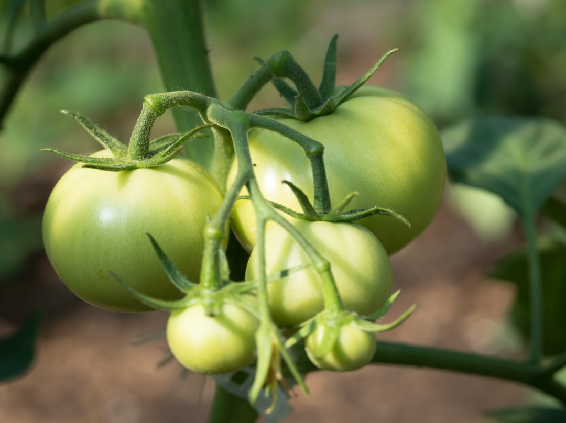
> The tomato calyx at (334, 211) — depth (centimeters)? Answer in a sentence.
Looking through the camera, the tomato calyx at (334, 211) is about 34 cm away.
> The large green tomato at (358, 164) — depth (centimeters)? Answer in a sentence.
Looking through the camera, the large green tomato at (358, 164) is about 37 cm away.
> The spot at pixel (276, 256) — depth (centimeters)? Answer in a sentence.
Looking through the camera, the spot at pixel (276, 256) is about 33 cm away.
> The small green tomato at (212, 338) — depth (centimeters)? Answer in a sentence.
Looking through the camera, the small green tomato at (212, 338) is about 31 cm away.
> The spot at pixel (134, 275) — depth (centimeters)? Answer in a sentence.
Looking through the camera, the spot at pixel (134, 275) is about 36 cm away.
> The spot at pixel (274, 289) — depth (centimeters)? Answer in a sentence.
Looking through the camera, the spot at pixel (274, 289) is about 32 cm away.
